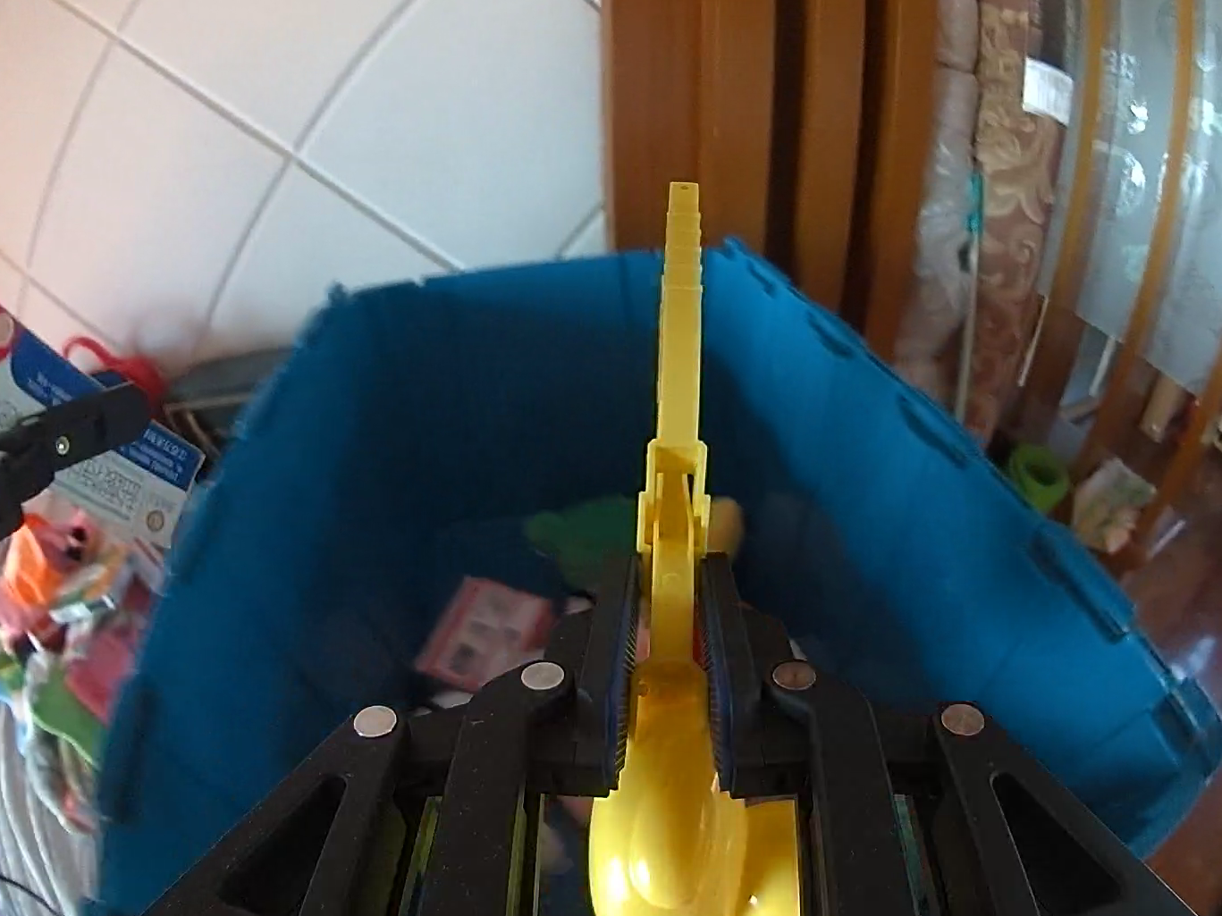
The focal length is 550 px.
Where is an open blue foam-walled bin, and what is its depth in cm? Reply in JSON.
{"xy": [518, 441], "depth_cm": 62.7}
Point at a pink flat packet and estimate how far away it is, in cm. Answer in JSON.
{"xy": [487, 633], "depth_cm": 49.3}
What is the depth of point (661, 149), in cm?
71.0
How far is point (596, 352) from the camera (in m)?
0.60
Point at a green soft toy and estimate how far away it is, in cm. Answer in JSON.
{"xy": [581, 530], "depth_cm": 55.3}
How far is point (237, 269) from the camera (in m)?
0.67
